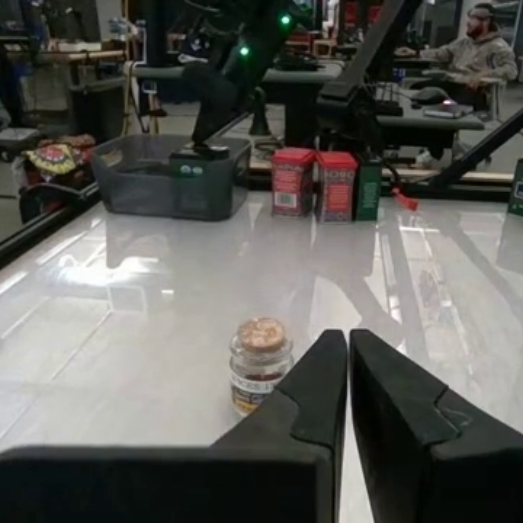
Measured at the fingertips, my distance to the cork-topped jar located at column 260, row 346 is 175 millimeters.
